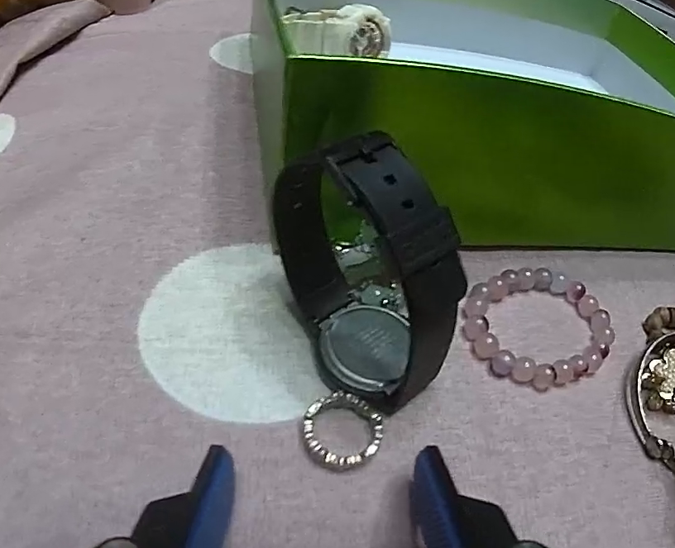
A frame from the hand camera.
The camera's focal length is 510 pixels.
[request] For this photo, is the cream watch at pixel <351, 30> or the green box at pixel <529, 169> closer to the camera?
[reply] the green box
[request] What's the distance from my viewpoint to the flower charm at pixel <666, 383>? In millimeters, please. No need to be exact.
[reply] 151 mm
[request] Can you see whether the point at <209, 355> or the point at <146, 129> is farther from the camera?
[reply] the point at <146, 129>
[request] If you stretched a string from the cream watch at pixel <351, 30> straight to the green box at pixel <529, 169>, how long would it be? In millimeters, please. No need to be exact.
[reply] 137 mm
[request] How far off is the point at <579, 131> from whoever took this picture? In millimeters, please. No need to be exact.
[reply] 154 mm
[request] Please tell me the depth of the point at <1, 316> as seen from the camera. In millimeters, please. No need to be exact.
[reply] 143 mm
